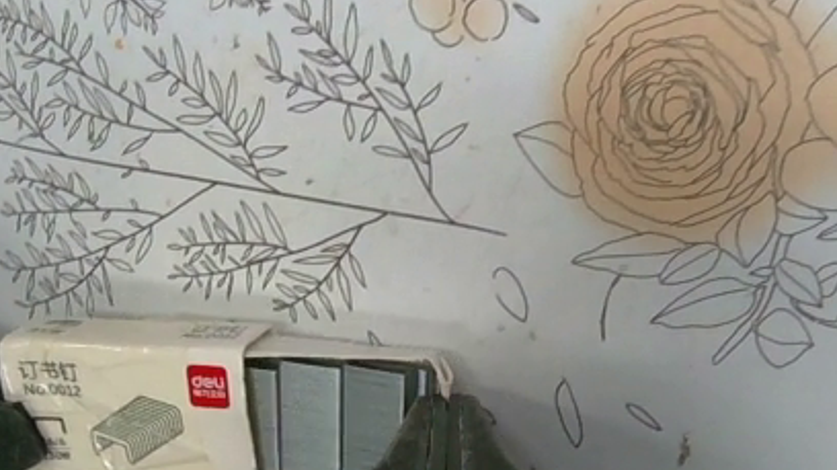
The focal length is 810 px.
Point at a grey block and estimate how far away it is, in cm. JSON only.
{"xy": [312, 386], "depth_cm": 15.0}
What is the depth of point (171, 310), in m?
0.179
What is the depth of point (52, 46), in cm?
17.8
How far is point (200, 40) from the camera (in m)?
0.164
